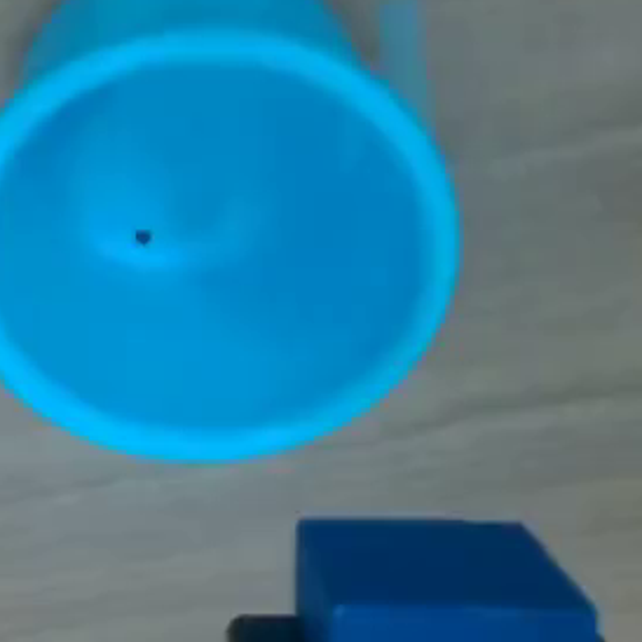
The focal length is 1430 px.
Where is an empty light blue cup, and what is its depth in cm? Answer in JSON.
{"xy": [202, 249], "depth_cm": 35.3}
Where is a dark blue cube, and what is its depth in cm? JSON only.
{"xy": [441, 631], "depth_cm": 13.3}
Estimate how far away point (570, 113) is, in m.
0.345
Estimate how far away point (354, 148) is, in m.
0.327
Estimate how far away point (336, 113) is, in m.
0.330
